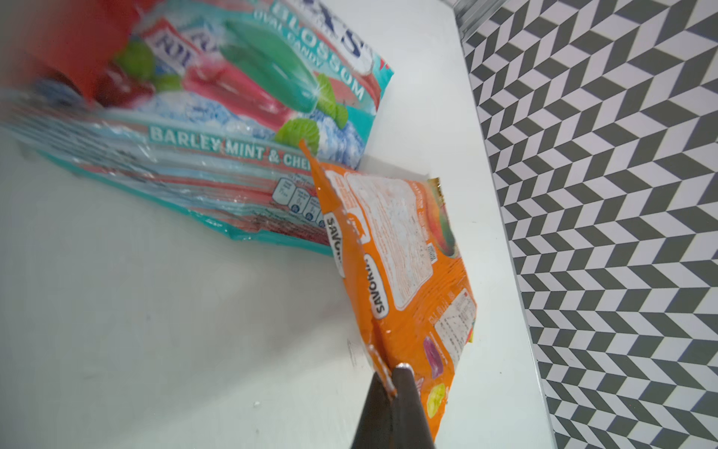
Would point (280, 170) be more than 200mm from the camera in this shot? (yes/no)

No.

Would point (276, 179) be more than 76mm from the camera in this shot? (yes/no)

Yes.

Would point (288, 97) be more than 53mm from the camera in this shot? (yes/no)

Yes.

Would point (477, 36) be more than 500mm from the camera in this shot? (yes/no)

No.

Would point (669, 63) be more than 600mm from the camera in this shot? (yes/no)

No.

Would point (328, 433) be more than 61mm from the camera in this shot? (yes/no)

Yes.

